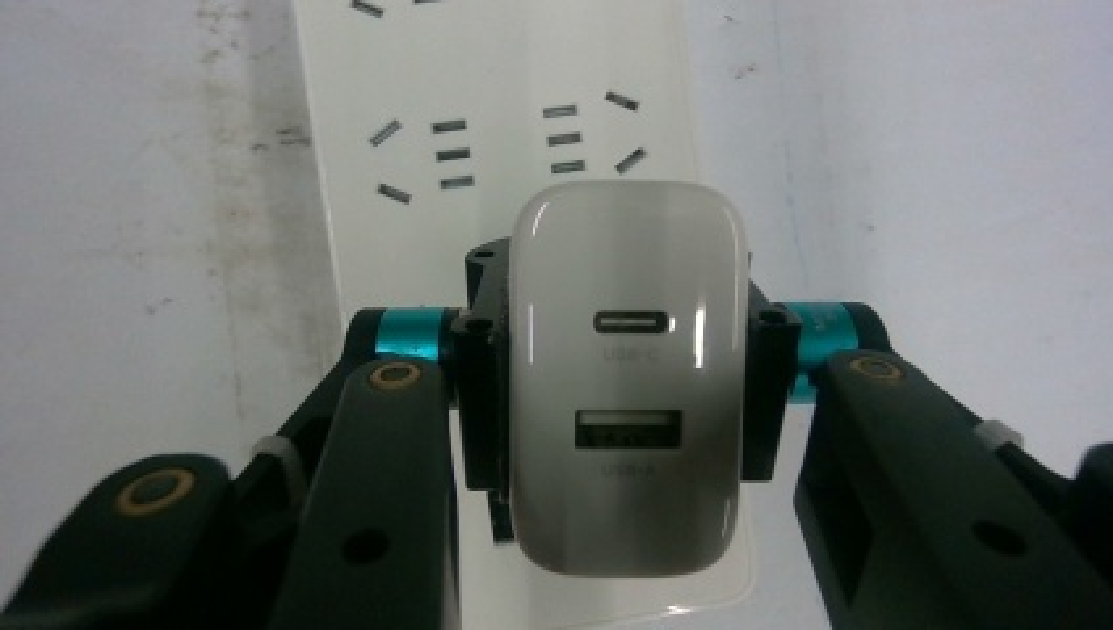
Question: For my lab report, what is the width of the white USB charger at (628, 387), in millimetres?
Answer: 35

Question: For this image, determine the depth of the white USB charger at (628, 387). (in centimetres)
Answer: 8.4

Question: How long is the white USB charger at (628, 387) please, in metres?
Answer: 0.060

